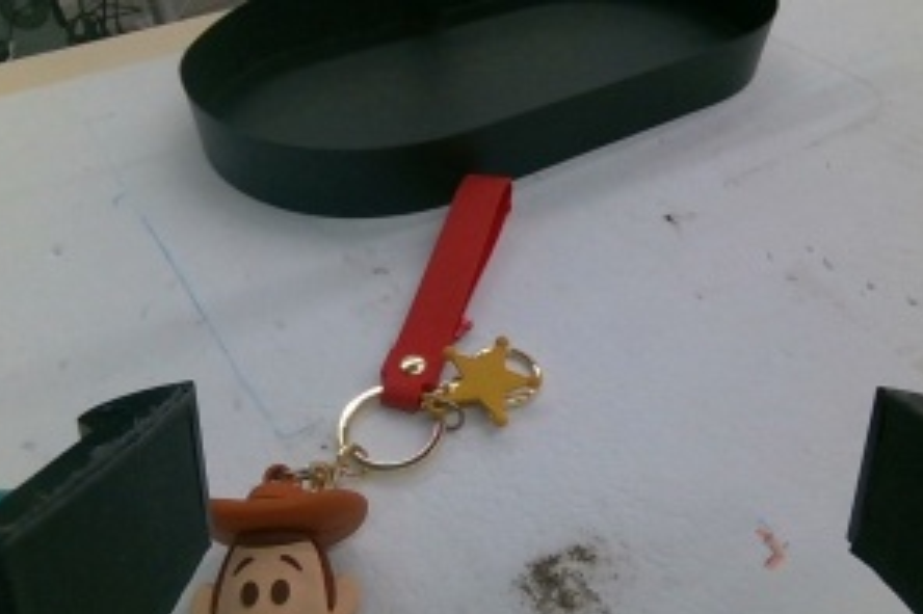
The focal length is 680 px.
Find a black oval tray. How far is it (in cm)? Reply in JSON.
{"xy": [366, 101], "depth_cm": 31.7}
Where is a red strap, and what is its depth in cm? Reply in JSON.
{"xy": [434, 322], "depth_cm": 21.6}
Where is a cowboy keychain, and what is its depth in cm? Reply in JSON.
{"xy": [269, 612], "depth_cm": 14.2}
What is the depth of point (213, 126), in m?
0.255
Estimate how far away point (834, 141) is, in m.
0.301
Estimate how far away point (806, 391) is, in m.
0.208
